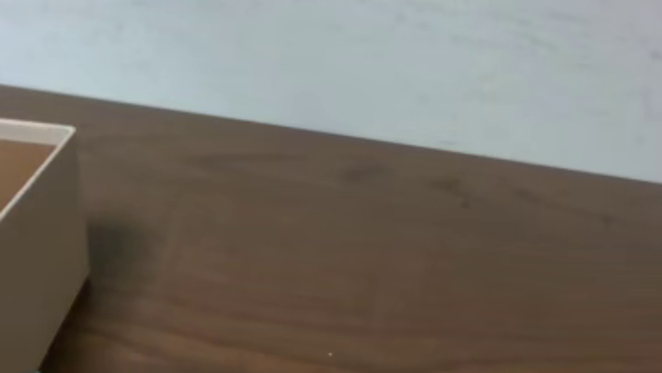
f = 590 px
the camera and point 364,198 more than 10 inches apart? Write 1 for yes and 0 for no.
1
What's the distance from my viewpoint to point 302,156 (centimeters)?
About 55.6 centimeters
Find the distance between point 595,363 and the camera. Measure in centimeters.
About 35.9 centimeters
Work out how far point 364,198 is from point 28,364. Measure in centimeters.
About 29.3 centimeters
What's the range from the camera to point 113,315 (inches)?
About 13.4 inches
